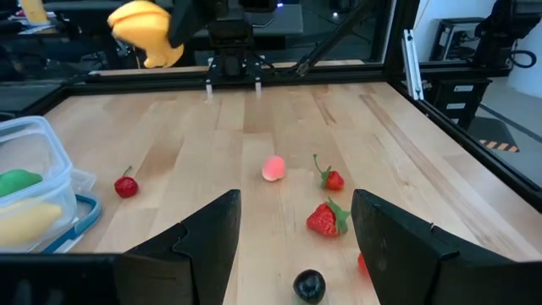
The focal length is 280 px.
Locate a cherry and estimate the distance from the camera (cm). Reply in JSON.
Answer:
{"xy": [127, 185], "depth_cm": 32.3}

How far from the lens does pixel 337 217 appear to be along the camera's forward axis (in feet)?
0.898

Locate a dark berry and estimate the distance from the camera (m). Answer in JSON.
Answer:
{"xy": [309, 285], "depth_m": 0.214}

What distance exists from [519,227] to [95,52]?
3083 mm

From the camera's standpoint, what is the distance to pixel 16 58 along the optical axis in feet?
9.111

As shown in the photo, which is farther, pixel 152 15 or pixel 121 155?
pixel 121 155

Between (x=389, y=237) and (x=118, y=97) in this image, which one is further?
(x=118, y=97)

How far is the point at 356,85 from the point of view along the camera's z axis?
0.617 m

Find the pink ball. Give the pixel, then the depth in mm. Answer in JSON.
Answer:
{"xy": [274, 168], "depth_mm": 340}

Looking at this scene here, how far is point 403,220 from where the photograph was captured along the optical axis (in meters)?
0.077

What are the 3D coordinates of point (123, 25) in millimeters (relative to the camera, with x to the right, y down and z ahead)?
(-106, -91, 192)

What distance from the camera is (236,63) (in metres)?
0.595

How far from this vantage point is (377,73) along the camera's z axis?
0.630 metres

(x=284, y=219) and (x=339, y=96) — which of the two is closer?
(x=284, y=219)

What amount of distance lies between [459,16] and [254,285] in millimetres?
3684

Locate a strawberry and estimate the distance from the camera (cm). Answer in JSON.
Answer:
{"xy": [324, 218], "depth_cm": 26.5}

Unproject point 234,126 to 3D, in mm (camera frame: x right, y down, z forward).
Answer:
(-67, -49, 470)

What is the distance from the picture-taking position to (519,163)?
5.498 ft

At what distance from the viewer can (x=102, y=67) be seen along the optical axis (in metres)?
2.551

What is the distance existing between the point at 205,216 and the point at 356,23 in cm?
59.3
